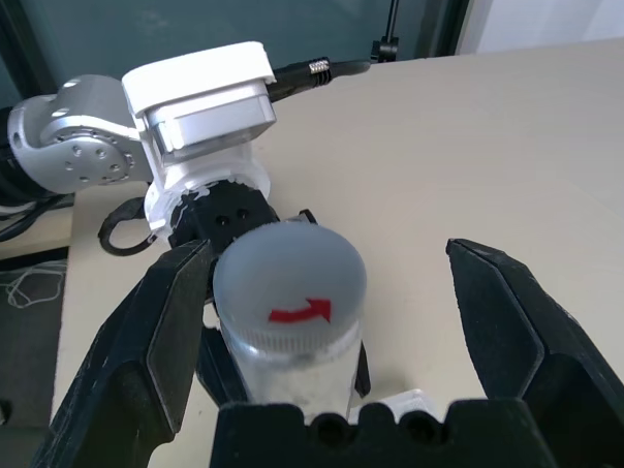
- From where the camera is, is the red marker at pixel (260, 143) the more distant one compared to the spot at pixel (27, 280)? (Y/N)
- The camera can't see the red marker from here.
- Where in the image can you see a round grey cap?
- (289, 288)
